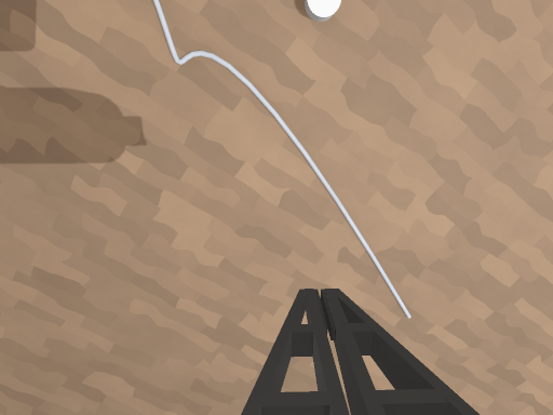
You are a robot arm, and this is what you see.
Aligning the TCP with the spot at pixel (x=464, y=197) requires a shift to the right.
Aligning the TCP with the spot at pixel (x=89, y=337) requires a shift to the left.
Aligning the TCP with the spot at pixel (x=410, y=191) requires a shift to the right.
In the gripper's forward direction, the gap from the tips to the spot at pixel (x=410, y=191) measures 8.8 in.
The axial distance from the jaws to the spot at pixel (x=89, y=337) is 8.8 in.
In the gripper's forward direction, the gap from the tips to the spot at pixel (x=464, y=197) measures 8.8 in.
